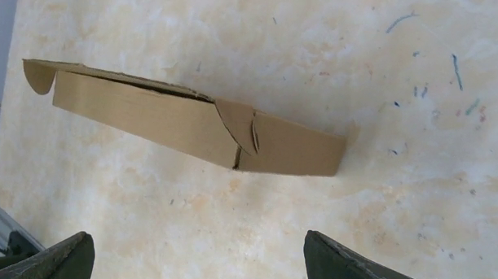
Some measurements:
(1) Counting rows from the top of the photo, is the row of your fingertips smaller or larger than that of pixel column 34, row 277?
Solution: Smaller
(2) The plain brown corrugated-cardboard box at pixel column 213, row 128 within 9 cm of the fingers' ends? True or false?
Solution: True
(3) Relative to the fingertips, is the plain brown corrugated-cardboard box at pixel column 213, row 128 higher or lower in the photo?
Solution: Higher
